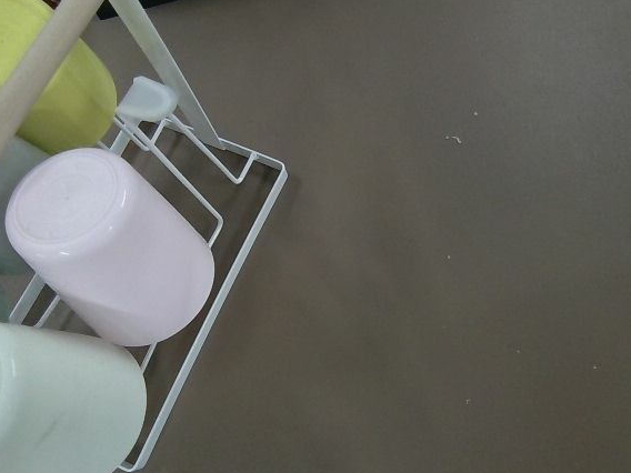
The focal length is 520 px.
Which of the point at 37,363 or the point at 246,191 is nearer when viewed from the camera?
the point at 37,363

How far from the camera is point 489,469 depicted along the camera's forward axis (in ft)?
1.02

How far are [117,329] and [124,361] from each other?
0.068ft

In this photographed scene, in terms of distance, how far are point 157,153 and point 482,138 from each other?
23.7 centimetres

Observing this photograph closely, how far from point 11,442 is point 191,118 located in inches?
9.29

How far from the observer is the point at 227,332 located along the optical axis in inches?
13.94

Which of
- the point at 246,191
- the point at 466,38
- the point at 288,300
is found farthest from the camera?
the point at 466,38

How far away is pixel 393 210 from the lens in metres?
0.37

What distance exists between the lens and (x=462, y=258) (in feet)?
1.17

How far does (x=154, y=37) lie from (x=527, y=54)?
11.05 inches

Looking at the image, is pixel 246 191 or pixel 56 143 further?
pixel 246 191

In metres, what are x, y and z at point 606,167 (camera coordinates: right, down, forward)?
(0.208, -0.050, 0.367)

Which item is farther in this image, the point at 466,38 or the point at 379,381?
the point at 466,38

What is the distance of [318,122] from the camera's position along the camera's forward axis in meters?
0.40

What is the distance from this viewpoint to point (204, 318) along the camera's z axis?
1.173 ft

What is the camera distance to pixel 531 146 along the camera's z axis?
0.38 metres

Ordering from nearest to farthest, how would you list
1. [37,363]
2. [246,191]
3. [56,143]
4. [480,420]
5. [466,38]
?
[37,363], [56,143], [480,420], [246,191], [466,38]

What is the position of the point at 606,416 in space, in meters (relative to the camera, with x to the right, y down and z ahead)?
(0.181, 0.113, 0.315)

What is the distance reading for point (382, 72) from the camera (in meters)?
0.41

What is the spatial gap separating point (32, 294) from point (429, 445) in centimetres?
29.2

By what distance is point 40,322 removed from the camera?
0.36 meters

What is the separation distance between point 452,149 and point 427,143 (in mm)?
19

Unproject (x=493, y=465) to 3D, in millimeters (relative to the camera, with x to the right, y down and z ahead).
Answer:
(110, 141, 312)
